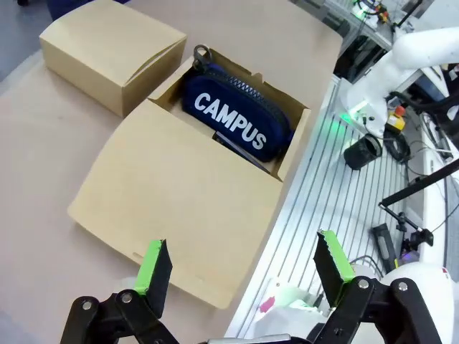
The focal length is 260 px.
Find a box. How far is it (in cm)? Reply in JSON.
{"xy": [161, 180], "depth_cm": 34.2}
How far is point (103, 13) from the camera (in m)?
0.411
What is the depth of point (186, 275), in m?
0.301
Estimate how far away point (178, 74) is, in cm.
43.3
